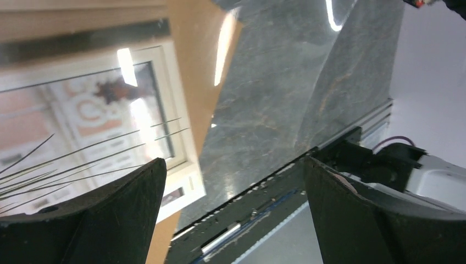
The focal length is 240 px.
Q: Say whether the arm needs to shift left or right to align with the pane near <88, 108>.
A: For the pane near <88, 108>, it's left.
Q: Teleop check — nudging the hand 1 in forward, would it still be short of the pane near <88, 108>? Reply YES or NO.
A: YES
